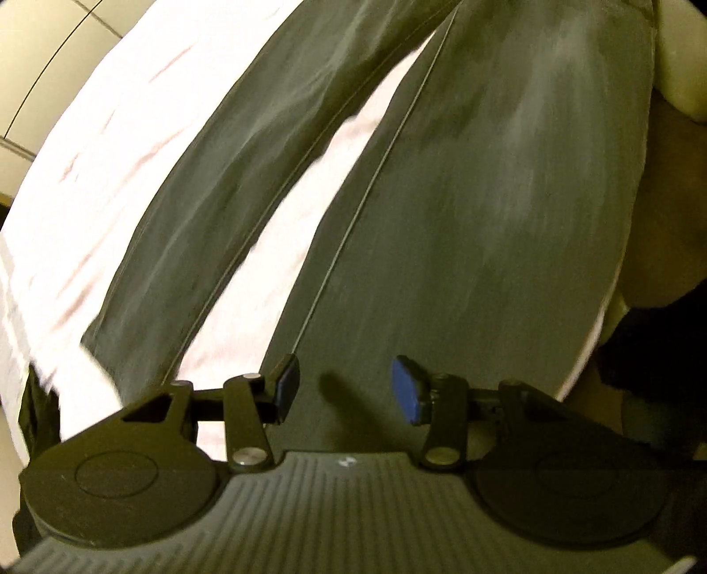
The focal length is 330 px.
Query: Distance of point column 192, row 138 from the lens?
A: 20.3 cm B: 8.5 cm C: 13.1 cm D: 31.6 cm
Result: D: 31.6 cm
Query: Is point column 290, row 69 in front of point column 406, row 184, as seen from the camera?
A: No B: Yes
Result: A: No
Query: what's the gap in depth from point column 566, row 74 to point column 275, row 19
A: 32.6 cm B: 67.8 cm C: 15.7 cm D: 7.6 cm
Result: C: 15.7 cm
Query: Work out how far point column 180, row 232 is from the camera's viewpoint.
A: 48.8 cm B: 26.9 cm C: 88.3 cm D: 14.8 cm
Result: B: 26.9 cm
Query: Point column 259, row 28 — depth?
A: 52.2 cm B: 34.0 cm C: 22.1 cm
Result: B: 34.0 cm
